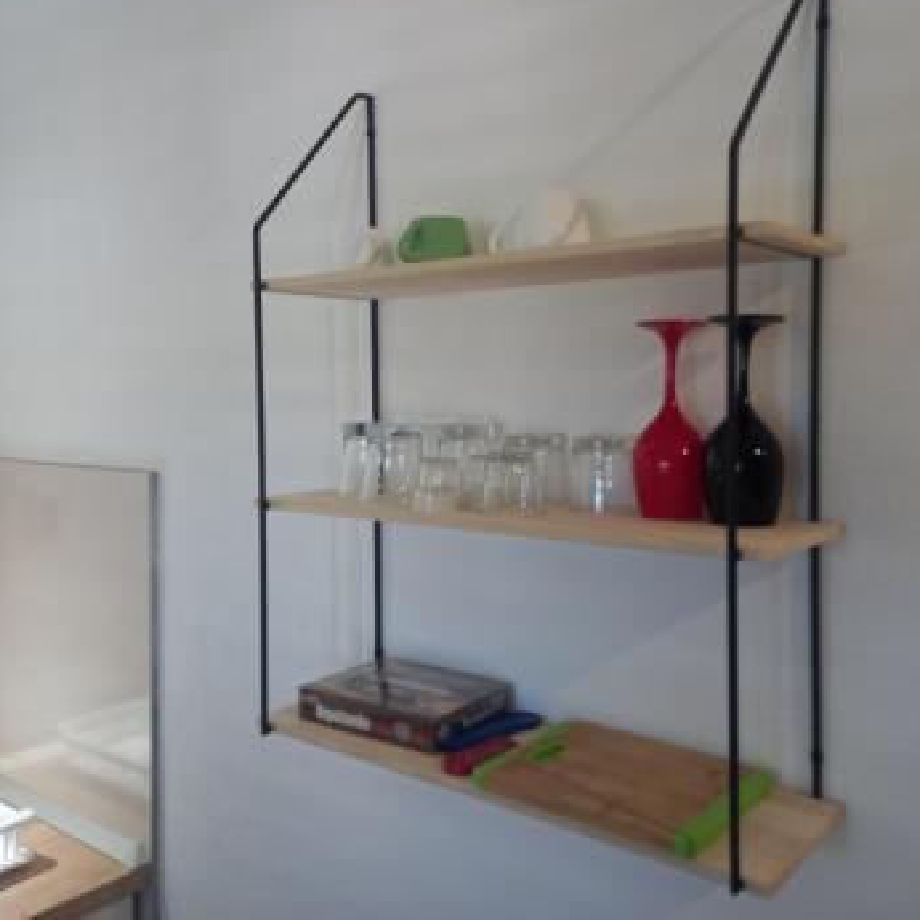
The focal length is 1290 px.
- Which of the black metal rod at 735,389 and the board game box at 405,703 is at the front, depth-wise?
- the black metal rod
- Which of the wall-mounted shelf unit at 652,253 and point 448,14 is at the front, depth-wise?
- the wall-mounted shelf unit at 652,253
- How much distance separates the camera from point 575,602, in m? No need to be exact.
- about 1.65 m
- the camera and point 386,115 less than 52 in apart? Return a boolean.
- false
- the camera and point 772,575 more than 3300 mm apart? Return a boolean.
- false
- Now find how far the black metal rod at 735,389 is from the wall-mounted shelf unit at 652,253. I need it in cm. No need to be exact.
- about 17 cm
